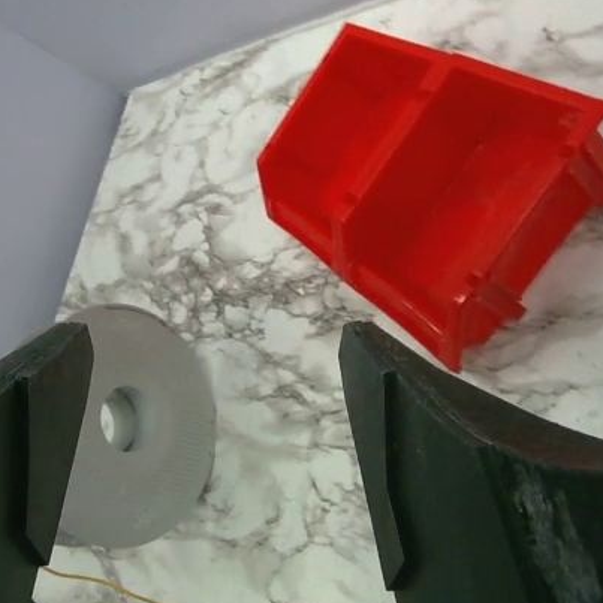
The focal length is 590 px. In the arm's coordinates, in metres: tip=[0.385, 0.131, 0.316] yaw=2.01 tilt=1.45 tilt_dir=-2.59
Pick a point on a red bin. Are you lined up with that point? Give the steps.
Red bin: pixel (433, 172)
Going straight down, the gripper lands at: (586, 480)
Error right in the picture ≈ -0.032 m
Error up in the picture ≈ 0.222 m
Picture right, in the arm's axes = (cos(yaw), sin(yaw)) = (cos(2.01), sin(2.01)) = (-0.425, 0.905)
Picture up, in the arm's axes = (-sin(yaw), cos(yaw)) = (-0.905, -0.425)
Move = error right × picture right + error up × picture up = -0.032 × (-0.425, 0.905) + 0.222 × (-0.905, -0.425) = (-0.187, -0.123) m
Target = tip + move = (0.385, 0.131) + (-0.187, -0.123) = (0.198, 0.008) m
Length of the move = √((-0.187)² + (-0.123)²) = 0.224 m
Lined up (within 0.02 m)? 0.224 ≥ 0.02, so no
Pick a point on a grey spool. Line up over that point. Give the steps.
Grey spool: pixel (136, 482)
Going straight down, the gripper lands at: (586, 480)
Error right in the picture ≈ -0.311 m
Error up in the picture ≈ 0.030 m
Picture right, in the arm's axes = (cos(yaw), sin(yaw)) = (cos(2.01), sin(2.01)) = (-0.425, 0.905)
Picture up, in the arm's axes = (-sin(yaw), cos(yaw)) = (-0.905, -0.425)
Move = error right × picture right + error up × picture up = -0.311 × (-0.425, 0.905) + 0.030 × (-0.905, -0.425) = (0.105, -0.294) m
Target = tip + move = (0.385, 0.131) + (0.105, -0.294) = (0.490, -0.163) m
Length of the move = √(0.105² + (-0.294)²) = 0.312 m
Lined up to begin with (within 0.02 m)? 0.312 ≥ 0.02, so no
